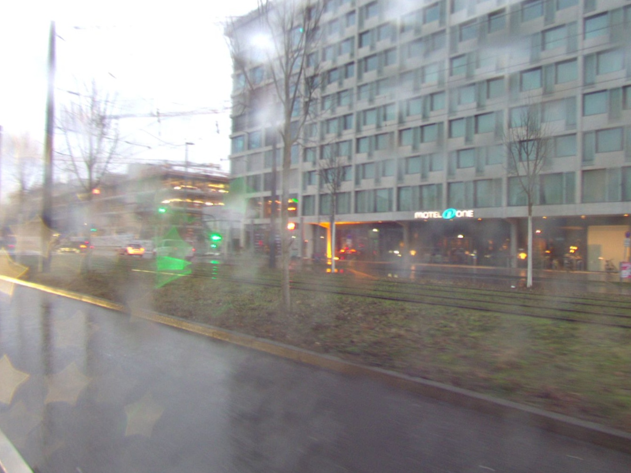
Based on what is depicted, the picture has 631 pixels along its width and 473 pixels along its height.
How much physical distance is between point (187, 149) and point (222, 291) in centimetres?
2456

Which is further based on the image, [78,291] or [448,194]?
[448,194]

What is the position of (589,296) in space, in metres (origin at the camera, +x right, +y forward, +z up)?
(7.68, 12.60, -1.64)

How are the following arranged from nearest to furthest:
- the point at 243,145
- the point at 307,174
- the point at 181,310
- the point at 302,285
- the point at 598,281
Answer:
the point at 181,310 → the point at 302,285 → the point at 598,281 → the point at 307,174 → the point at 243,145

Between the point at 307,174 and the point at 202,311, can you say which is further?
the point at 307,174

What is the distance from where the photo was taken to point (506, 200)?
37.7 m

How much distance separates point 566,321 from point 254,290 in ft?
26.7

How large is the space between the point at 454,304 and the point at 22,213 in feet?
71.5

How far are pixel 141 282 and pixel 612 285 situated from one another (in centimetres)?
2478

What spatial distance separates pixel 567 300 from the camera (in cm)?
1155

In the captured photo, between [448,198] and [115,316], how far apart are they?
36.8 meters

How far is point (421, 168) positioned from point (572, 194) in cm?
1416

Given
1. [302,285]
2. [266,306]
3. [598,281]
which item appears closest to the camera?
[266,306]

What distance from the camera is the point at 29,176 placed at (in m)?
23.5

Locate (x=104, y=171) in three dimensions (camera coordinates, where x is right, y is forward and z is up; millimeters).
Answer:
(-6989, 16097, 2106)

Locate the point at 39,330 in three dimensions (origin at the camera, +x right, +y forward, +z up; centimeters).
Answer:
(-445, 791, -148)

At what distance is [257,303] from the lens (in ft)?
34.0

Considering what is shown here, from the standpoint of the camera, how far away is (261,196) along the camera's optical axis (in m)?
66.3

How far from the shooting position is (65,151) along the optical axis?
1540cm

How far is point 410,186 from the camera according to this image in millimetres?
45036

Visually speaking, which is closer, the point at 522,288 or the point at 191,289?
the point at 191,289

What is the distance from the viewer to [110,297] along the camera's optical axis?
36.1 feet

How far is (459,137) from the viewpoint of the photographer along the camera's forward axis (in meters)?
41.6
